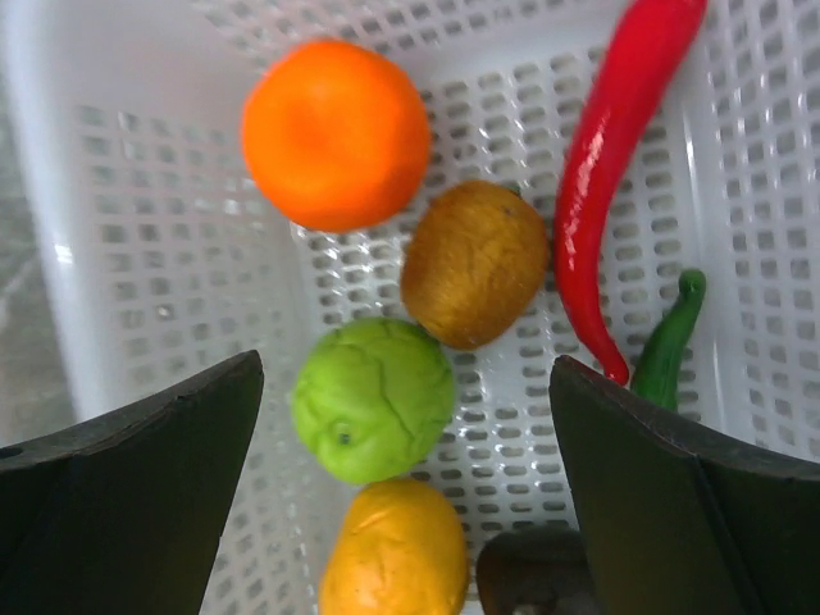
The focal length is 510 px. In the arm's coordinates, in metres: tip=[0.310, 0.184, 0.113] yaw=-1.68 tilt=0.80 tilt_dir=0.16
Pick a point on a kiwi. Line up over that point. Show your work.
Kiwi: at (477, 259)
Spot straight below the gripper: (441, 338)
Offset right in the picture ≈ 0.014 m
Offset up in the picture ≈ 0.031 m
Picture right, in the arm's axes = (cos(yaw), sin(yaw)) = (cos(-1.68), sin(-1.68)) = (-0.109, -0.994)
Picture up, in the arm's axes = (-sin(yaw), cos(yaw)) = (0.994, -0.109)
Move = offset right * picture right + offset up * picture up = 0.014 * (-0.109, -0.994) + 0.031 * (0.994, -0.109) = (0.029, -0.017) m
Goal = tip + move = (0.310, 0.184) + (0.029, -0.017) = (0.339, 0.167) m
Distance to move = sqrt(0.029^2 + (-0.017)^2) = 0.034 m
Lined up already (within 0.02 m)? 0.034 >= 0.02, so no
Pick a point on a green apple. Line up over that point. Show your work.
Green apple: at (374, 393)
Spot straight below the gripper: (441, 338)
Offset right in the picture ≈ -0.021 m
Offset up in the picture ≈ -0.019 m
Picture right, in the arm's axes = (cos(yaw), sin(yaw)) = (cos(-1.68), sin(-1.68)) = (-0.109, -0.994)
Picture up, in the arm's axes = (-sin(yaw), cos(yaw)) = (0.994, -0.109)
Move = offset right * picture right + offset up * picture up = -0.021 * (-0.109, -0.994) + (-0.019) * (0.994, -0.109) = (-0.017, 0.023) m
Goal = tip + move = (0.310, 0.184) + (-0.017, 0.023) = (0.293, 0.207) m
Distance to move = sqrt((-0.017)^2 + 0.023^2) = 0.029 m
Lined up already (within 0.02 m)? 0.029 >= 0.02, so no
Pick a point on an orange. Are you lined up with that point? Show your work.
Orange: at (337, 140)
Spot straight below the gripper: (441, 338)
Offset right in the picture ≈ -0.035 m
Offset up in the picture ≈ 0.074 m
Picture right, in the arm's axes = (cos(yaw), sin(yaw)) = (cos(-1.68), sin(-1.68)) = (-0.109, -0.994)
Picture up, in the arm's axes = (-sin(yaw), cos(yaw)) = (0.994, -0.109)
Move = offset right * picture right + offset up * picture up = -0.035 * (-0.109, -0.994) + 0.074 * (0.994, -0.109) = (0.077, 0.027) m
Goal = tip + move = (0.310, 0.184) + (0.077, 0.027) = (0.387, 0.211) m
Distance to move = sqrt(0.077^2 + 0.027^2) = 0.082 m
Lined up (within 0.02 m)? 0.082 >= 0.02, so no
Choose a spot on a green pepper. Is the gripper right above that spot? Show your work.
Green pepper: at (654, 381)
Spot straight below the gripper: (441, 338)
Offset right in the picture ≈ 0.082 m
Offset up in the picture ≈ -0.018 m
Picture right, in the arm's axes = (cos(yaw), sin(yaw)) = (cos(-1.68), sin(-1.68)) = (-0.109, -0.994)
Picture up, in the arm's axes = (-sin(yaw), cos(yaw)) = (0.994, -0.109)
Move = offset right * picture right + offset up * picture up = 0.082 * (-0.109, -0.994) + (-0.018) * (0.994, -0.109) = (-0.027, -0.080) m
Goal = tip + move = (0.310, 0.184) + (-0.027, -0.080) = (0.283, 0.104) m
Distance to move = sqrt((-0.027)^2 + (-0.080)^2) = 0.084 m
Lined up (within 0.02 m)? 0.084 >= 0.02, so no
